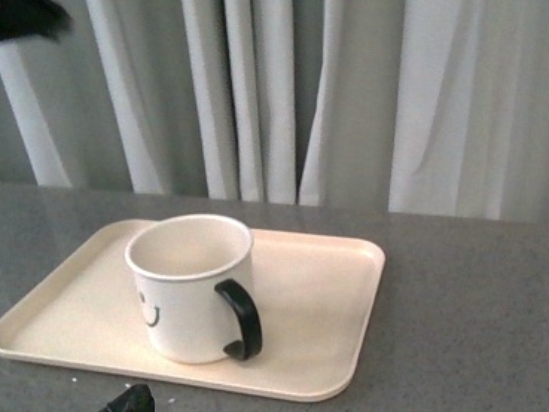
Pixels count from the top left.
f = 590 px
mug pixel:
(x=189, y=287)
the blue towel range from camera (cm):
not found
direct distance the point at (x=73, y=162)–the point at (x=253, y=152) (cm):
26.1
